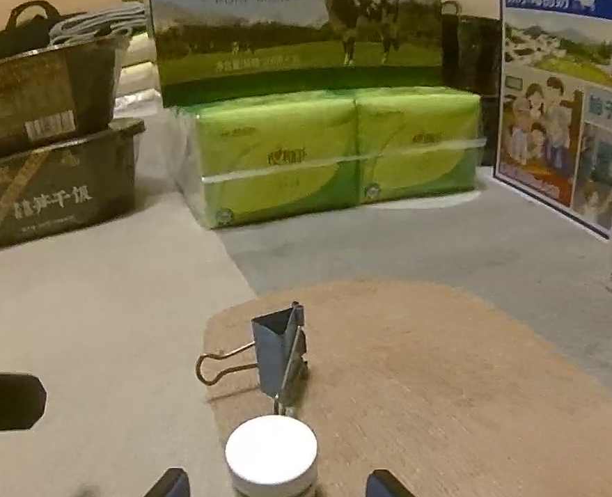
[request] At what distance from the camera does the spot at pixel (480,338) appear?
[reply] About 268 mm.
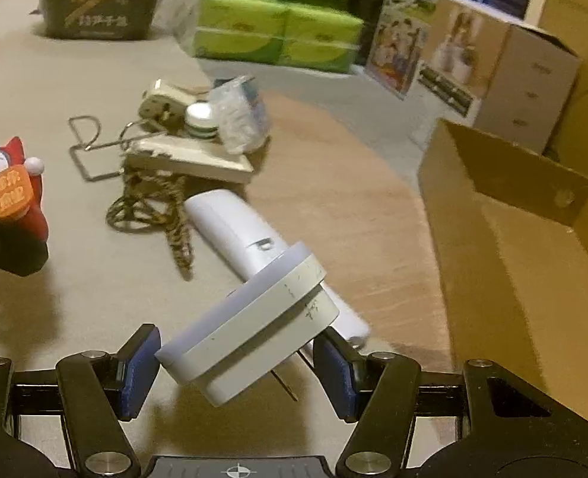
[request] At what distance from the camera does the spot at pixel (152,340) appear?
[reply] About 118 mm.
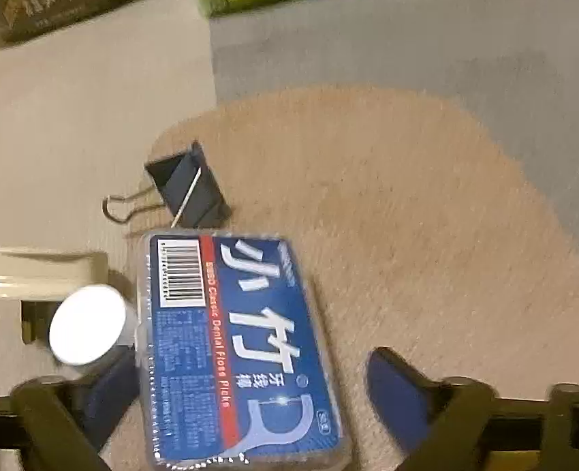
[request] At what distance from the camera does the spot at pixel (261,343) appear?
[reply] About 124 mm.
